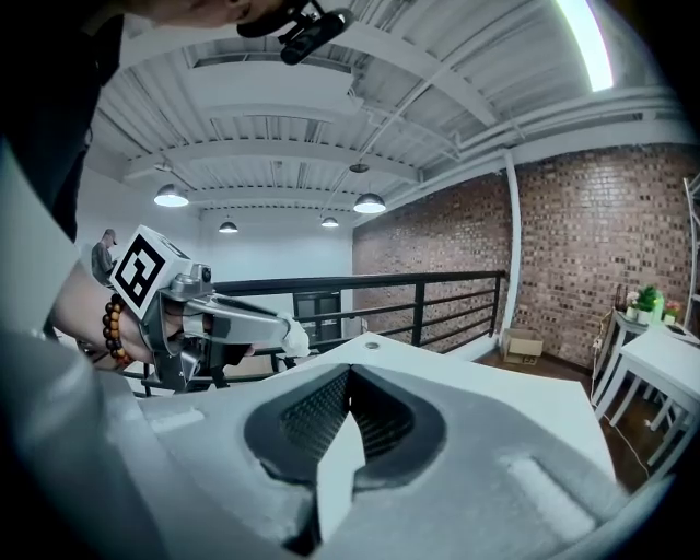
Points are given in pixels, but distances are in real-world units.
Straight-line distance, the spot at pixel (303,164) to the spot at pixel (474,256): 3.63m.
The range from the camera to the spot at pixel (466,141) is 1.66m.
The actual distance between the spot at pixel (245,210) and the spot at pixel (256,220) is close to 0.49m.
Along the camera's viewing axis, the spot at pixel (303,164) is 2.92m out.
